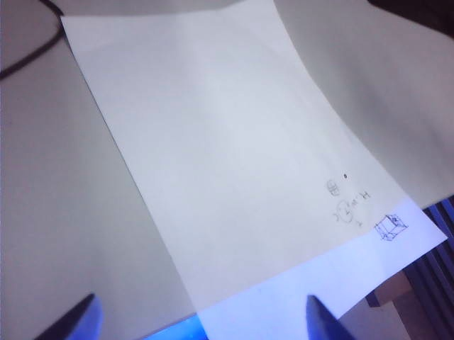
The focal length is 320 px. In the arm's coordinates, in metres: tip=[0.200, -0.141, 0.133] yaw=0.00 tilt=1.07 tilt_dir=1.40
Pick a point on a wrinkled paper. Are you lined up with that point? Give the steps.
Wrinkled paper: at (233, 156)
Where the gripper would land if lowered vertically: (158, 329)
Offset right in the image ~ 0.041 m
Offset up in the image ~ 0.125 m
Image right, in the arm's axes = (cos(yaw), sin(yaw)) = (cos(0.00), sin(0.00)) = (1.000, 0.000)
Image up, in the arm's axes = (-sin(yaw), cos(yaw)) = (0.000, 1.000)
Move = offset right * image right + offset up * image up = 0.041 * (1.000, 0.000) + 0.125 * (0.000, 1.000) = (0.041, 0.125) m
Goal = tip + move = (0.200, -0.141) + (0.041, 0.125) = (0.241, -0.016) m
Length of the move = sqrt(0.041**2 + 0.125**2) = 0.132 m
Lined up (within 0.02 m)? 0.132 >= 0.02, so no
